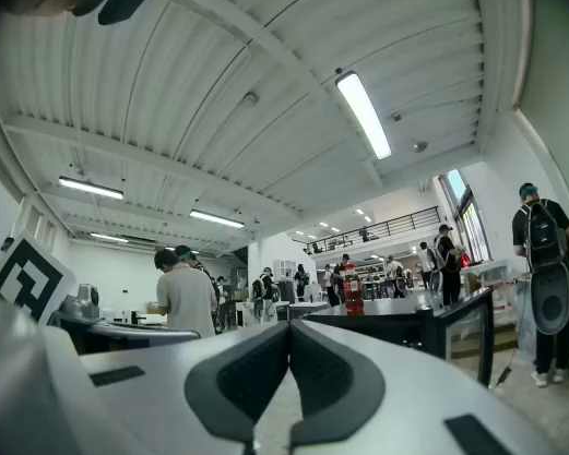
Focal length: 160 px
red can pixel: column 352, row 297
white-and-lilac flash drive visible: 0
